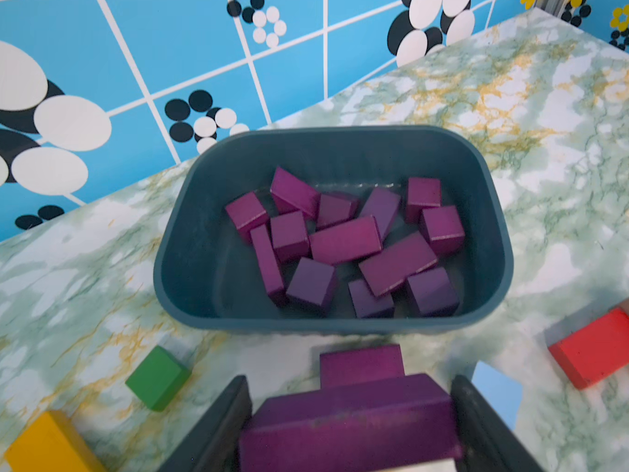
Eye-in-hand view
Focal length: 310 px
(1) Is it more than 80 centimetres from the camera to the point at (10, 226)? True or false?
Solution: False
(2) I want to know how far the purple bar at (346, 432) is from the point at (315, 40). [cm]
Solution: Around 38.2 centimetres
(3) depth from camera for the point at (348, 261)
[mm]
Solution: Around 253 millimetres
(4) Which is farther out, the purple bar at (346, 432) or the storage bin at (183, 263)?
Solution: The storage bin
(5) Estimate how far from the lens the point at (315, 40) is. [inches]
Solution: Around 14.1 inches
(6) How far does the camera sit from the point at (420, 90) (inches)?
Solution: Around 15.1 inches
